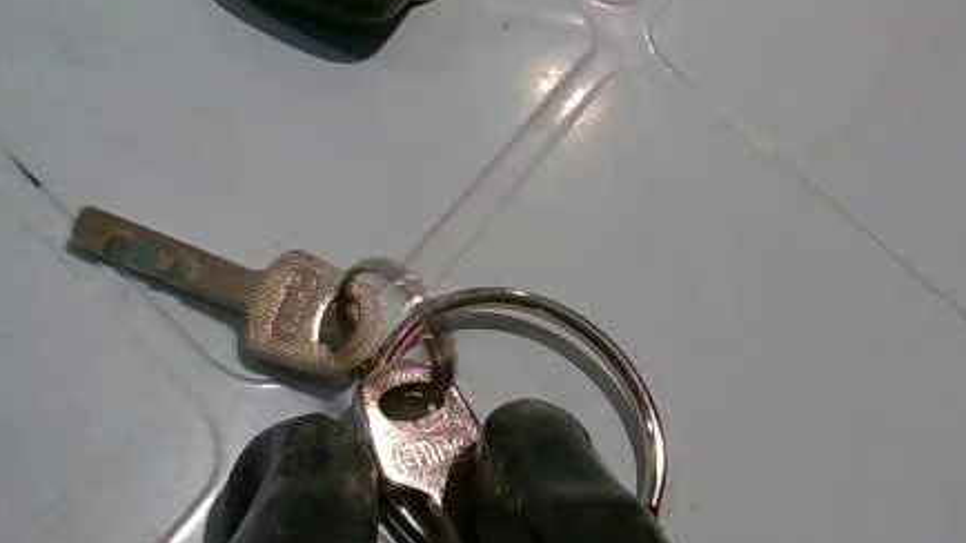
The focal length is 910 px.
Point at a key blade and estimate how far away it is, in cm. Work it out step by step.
Location: (214, 281)
Edge pixels: (75, 225), (250, 296)
Apparent size = √((250 − 75)² + (296 − 225)²) = 189 px
True size ≈ 2.4 cm
Depth = focal length × true size ÷ apparent size = 910 × 2.4 ÷ 189 = 11.6 cm
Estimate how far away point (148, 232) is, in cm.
11.8
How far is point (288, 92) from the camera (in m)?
0.137
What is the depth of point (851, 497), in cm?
12.7
